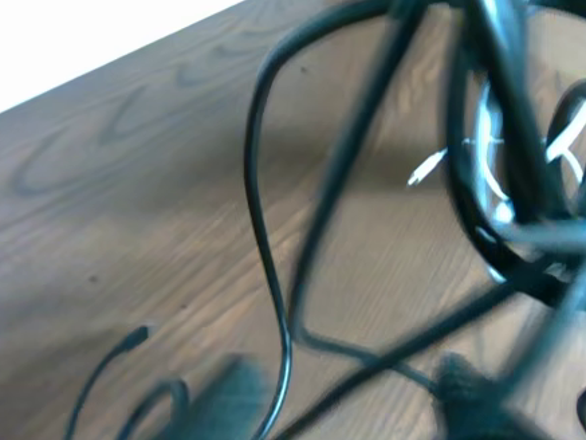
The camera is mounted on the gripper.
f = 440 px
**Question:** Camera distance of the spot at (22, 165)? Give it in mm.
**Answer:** 461 mm

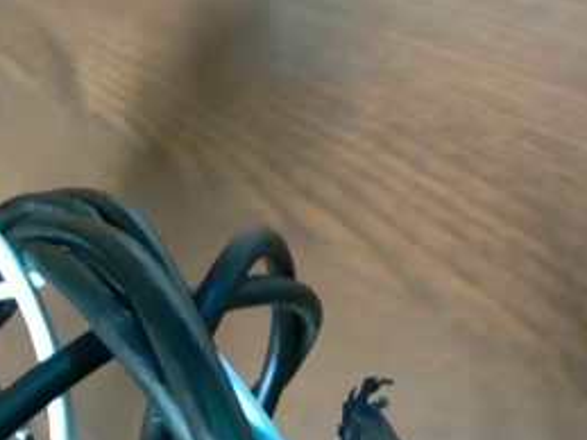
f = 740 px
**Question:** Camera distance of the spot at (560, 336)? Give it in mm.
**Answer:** 322 mm

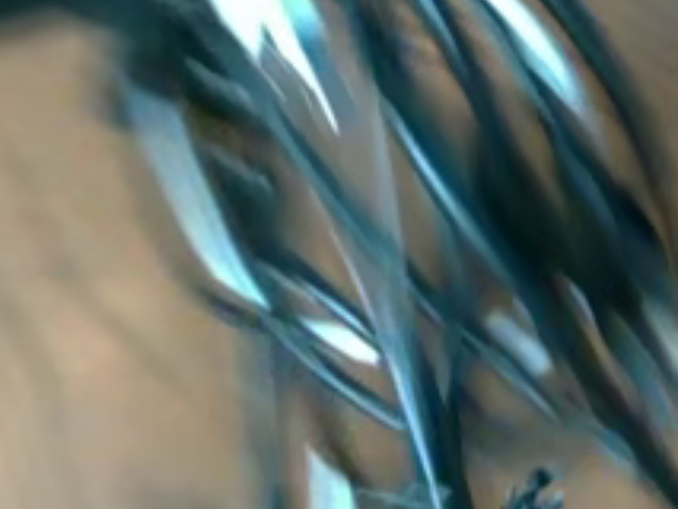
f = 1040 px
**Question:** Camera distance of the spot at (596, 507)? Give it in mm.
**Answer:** 340 mm

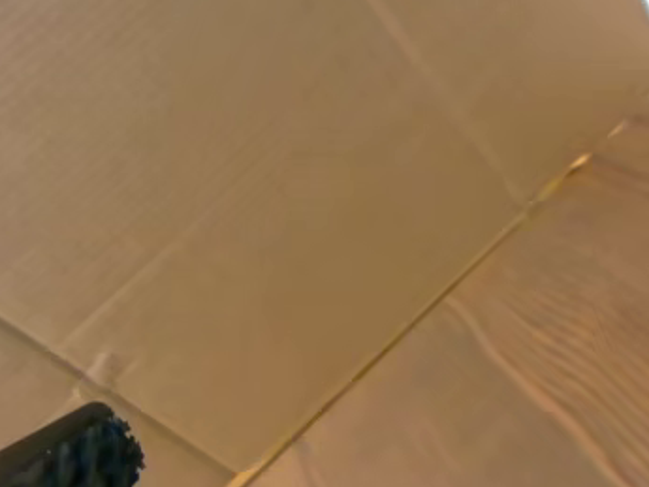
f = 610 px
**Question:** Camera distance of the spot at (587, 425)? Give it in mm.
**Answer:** 392 mm

